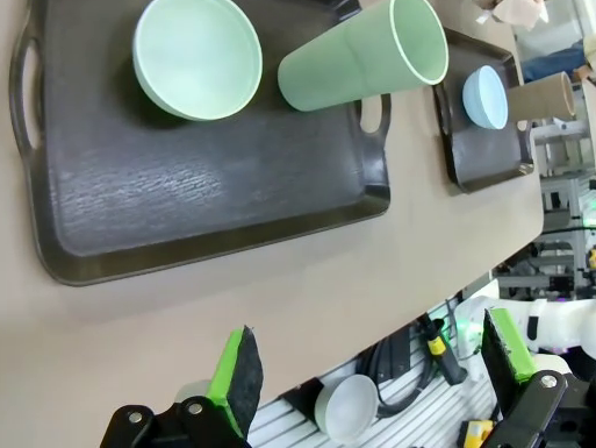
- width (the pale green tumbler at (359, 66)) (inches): 3.0
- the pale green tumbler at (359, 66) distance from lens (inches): 13.8
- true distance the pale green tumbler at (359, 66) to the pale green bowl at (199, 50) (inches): 5.8
